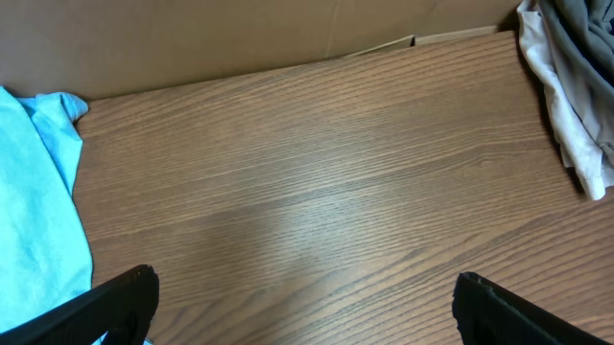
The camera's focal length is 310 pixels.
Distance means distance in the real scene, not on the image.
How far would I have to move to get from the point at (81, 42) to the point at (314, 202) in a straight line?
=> roughly 27.6 cm
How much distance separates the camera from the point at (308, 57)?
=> roughly 40.4 cm
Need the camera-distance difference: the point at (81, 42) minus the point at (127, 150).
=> roughly -7.6 cm
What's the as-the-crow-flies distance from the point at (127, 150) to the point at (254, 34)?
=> roughly 19.8 cm
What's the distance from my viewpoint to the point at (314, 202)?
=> roughly 36.2 cm
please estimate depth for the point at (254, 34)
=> roughly 33.7 cm
